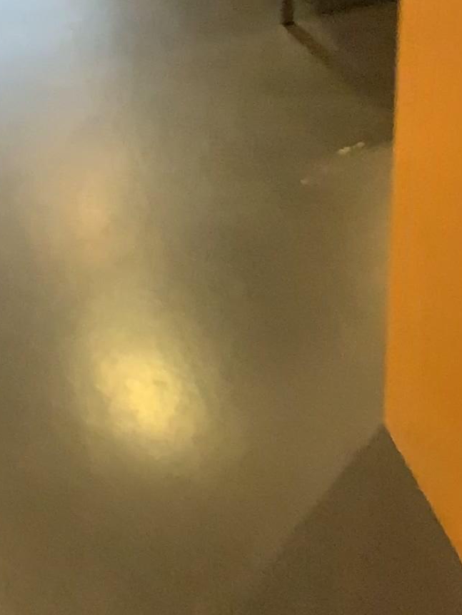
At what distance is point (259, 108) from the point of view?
245 cm

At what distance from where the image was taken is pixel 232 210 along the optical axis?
7.20ft

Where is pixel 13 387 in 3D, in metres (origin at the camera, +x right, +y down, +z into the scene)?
(-0.36, 0.13, 1.89)

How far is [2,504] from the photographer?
172 cm

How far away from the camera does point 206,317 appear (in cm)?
199

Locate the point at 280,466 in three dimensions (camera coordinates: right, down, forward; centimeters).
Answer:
(7, 24, 175)

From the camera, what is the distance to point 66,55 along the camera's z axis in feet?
8.73

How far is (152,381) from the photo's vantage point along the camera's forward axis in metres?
1.88

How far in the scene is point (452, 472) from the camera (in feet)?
5.04

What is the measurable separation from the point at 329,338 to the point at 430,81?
29.1 inches

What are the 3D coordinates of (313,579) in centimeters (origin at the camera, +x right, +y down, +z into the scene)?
(11, 37, 160)

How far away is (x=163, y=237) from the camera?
215 centimetres

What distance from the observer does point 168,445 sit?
1.79 m
